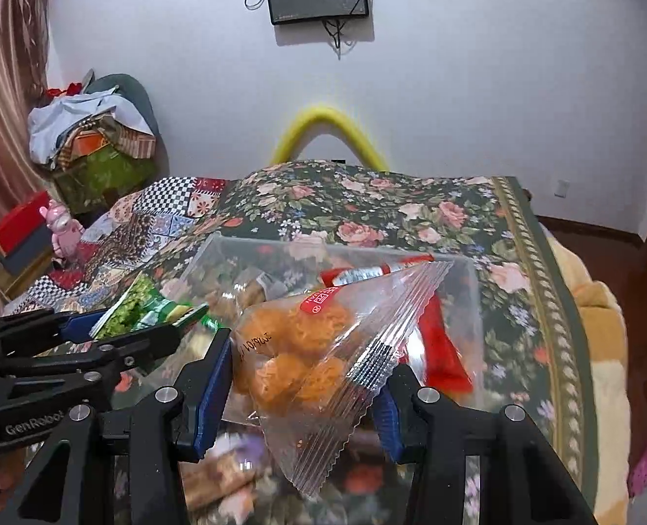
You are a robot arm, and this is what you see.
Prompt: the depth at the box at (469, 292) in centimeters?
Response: 21.7 centimeters.

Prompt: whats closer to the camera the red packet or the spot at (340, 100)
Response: The red packet.

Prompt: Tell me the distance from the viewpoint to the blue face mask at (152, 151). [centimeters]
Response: I don't see any blue face mask in this image.

